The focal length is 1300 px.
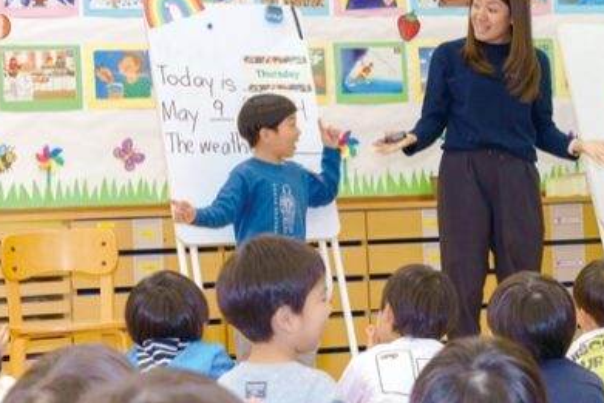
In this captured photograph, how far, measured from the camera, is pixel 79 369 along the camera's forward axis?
145 cm

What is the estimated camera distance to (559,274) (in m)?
6.14

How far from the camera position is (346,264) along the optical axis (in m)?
5.89

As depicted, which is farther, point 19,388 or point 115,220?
point 115,220

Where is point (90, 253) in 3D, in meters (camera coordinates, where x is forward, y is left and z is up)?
(4.84, 0.78, -0.19)

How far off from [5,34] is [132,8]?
589mm

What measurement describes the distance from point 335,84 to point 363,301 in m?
1.08

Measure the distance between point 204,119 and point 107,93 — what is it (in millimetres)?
1227

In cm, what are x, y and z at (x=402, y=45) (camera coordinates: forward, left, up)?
(635, -49, 77)

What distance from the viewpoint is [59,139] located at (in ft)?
19.4

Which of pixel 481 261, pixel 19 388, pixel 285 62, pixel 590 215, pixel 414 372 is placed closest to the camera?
pixel 19 388

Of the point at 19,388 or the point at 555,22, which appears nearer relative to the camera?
the point at 19,388

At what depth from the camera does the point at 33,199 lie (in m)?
5.83

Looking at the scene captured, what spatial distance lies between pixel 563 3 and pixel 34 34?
2.64 m

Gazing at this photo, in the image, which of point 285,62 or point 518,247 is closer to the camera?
point 518,247

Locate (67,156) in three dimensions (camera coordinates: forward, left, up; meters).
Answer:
(5.90, 1.06, 0.20)

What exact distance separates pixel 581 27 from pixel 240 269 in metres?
3.43

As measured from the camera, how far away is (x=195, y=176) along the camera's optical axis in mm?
4818

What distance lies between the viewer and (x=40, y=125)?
5888mm

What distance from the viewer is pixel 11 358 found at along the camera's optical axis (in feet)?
15.5

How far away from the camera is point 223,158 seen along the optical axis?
192 inches

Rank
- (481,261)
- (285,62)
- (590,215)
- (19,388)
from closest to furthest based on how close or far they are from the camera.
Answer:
(19,388)
(481,261)
(285,62)
(590,215)

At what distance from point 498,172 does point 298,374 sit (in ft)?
6.68
